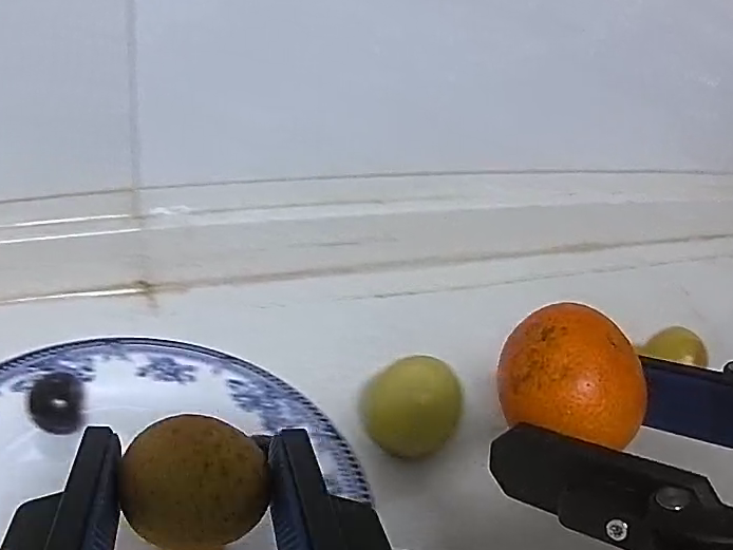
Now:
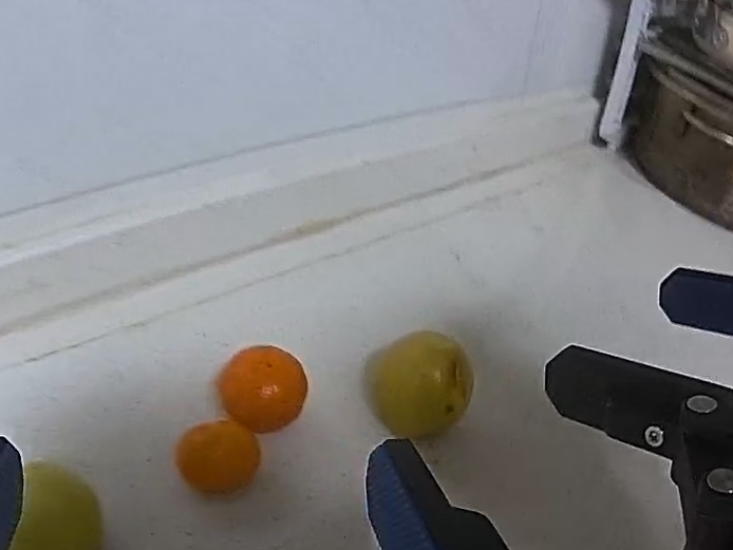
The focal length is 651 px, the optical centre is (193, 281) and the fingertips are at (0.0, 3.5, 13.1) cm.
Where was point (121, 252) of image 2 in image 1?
[452, 229]
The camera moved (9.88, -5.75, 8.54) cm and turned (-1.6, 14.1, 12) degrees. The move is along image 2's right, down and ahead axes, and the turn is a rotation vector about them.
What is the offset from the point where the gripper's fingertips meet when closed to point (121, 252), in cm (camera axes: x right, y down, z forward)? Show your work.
Same point in image 1: (452, 229)
Lens distortion: too large to triangulate
Estimated depth ≈ 36.2 cm
Right of the camera = (x − centre x) × depth / focal length = (121 − 193) × 36.2 / 651 = -4.0 cm
Down from the camera = (y − centre y) × depth / focal length = (252 − 281) × 36.2 / 651 = -1.6 cm
Offset = (right, down, depth) − fingertips = (-4.0, -1.6, 36.2) − (0.0, 3.5, 13.1) = (-4.0, -5.1, 23.1) cm
Between the fingers? no
